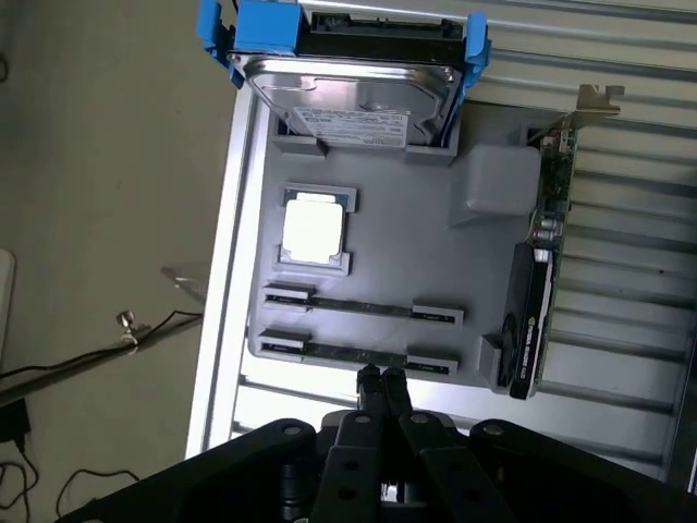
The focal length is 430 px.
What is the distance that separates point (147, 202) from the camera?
1.241 metres

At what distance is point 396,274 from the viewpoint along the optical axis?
31.8 cm

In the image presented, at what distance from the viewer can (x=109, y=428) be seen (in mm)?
1254

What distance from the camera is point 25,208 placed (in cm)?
129.6

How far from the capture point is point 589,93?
0.191 meters

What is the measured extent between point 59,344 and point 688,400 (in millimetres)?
1503

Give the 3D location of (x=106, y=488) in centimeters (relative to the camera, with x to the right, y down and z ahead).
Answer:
(-71.9, 66.2, 126.2)

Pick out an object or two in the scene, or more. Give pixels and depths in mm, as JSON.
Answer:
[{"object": "upright green card", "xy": [534, 316], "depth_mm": 240}, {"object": "grey holder tray", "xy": [479, 263], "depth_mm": 311}, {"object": "square silver processor", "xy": [314, 231], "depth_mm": 311}, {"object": "blue bracket", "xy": [268, 28], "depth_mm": 171}]

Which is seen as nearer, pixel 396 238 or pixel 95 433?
pixel 396 238

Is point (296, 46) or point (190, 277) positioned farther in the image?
point (190, 277)

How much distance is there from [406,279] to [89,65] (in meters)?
1.384

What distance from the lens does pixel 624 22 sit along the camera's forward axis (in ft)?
0.992

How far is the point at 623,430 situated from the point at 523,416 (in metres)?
0.072

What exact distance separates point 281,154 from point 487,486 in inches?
11.33

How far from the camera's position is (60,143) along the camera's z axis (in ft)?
4.192

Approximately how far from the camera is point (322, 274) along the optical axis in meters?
0.320

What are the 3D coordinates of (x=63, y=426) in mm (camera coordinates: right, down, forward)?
(-854, 482, 1275)

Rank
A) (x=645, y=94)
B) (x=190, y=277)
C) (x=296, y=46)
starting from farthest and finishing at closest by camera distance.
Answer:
(x=190, y=277) → (x=645, y=94) → (x=296, y=46)
